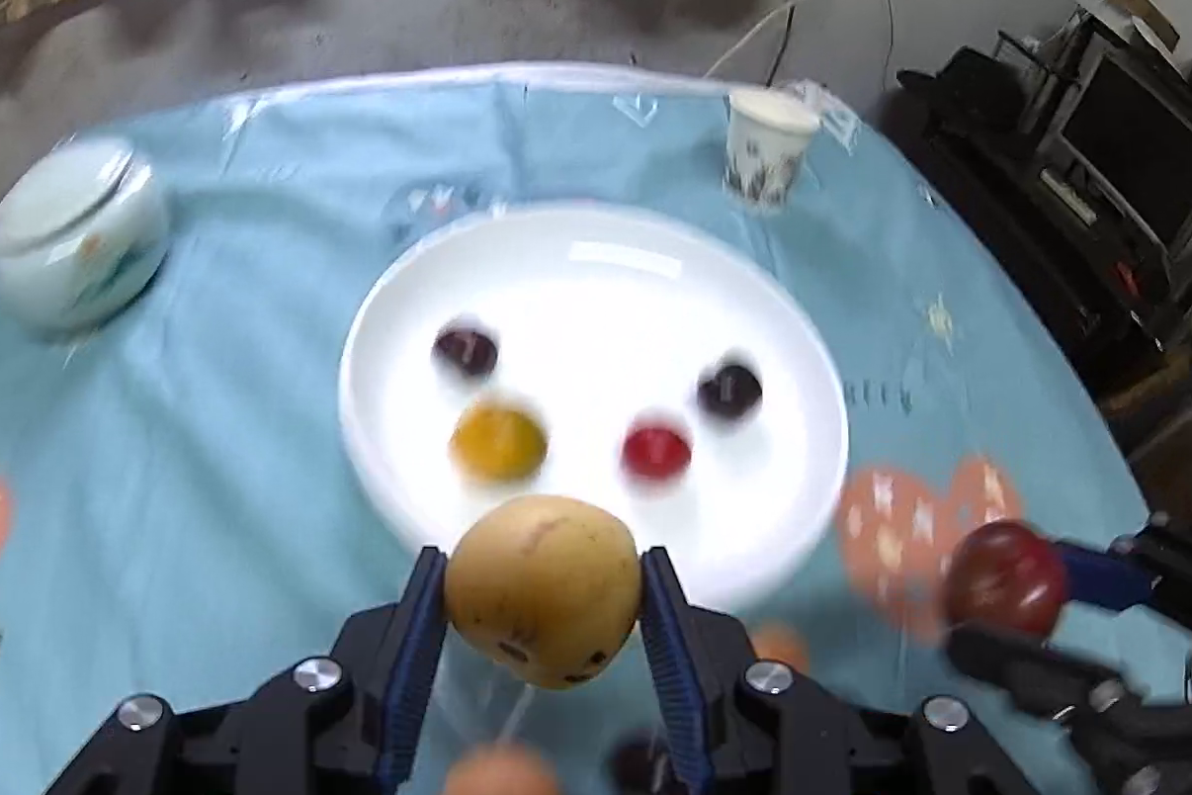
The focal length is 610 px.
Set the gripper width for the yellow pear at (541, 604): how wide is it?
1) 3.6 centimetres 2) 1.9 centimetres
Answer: 1
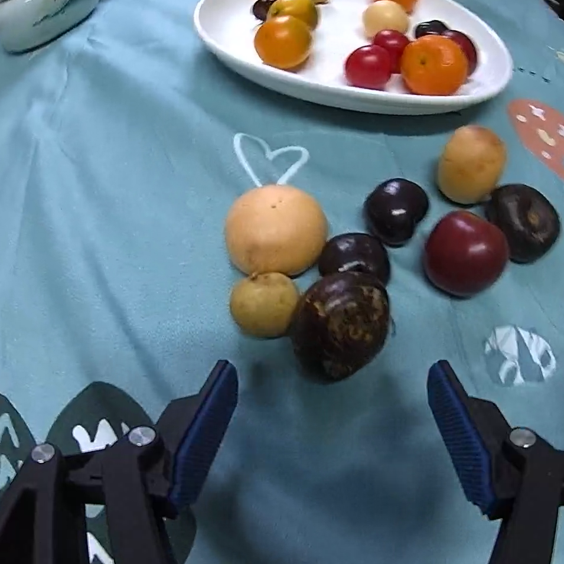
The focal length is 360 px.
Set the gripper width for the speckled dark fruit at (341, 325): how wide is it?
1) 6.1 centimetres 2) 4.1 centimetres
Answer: 2
